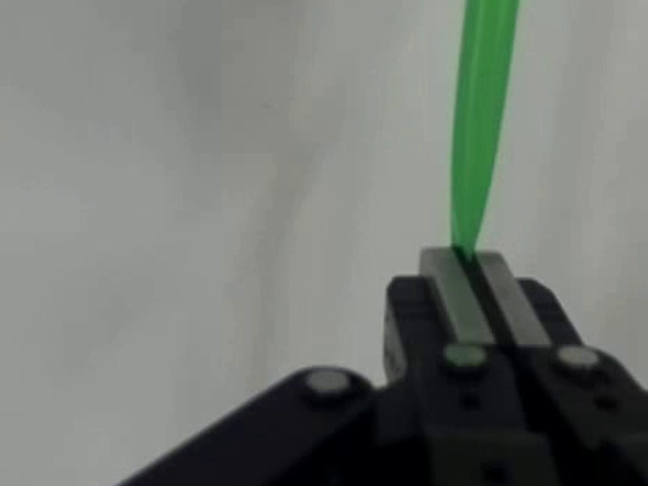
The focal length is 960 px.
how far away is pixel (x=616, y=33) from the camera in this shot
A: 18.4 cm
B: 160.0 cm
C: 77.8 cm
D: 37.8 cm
A
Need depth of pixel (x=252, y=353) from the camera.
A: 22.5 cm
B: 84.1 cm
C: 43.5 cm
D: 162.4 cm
A
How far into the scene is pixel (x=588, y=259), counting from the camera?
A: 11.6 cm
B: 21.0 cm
B
